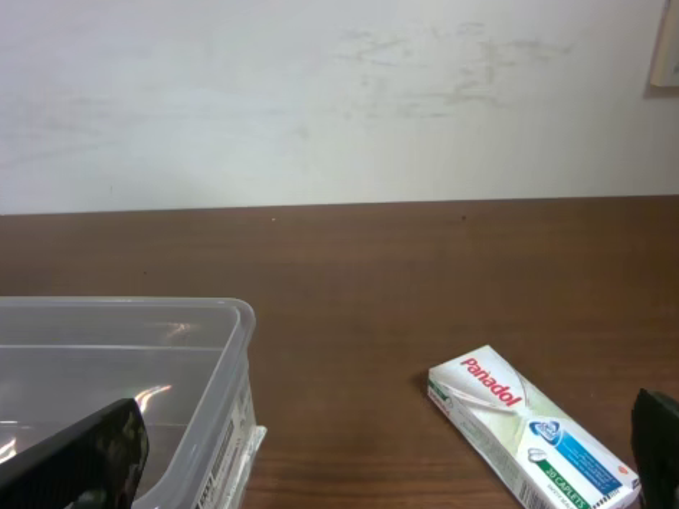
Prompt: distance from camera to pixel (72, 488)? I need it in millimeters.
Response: I'd say 72 mm.

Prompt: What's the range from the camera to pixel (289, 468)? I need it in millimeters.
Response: Looks like 284 mm.

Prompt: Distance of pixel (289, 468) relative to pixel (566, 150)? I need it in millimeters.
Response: ~503 mm

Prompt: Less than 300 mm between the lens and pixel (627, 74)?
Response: no

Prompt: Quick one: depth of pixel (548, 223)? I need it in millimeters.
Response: Depth: 541 mm.

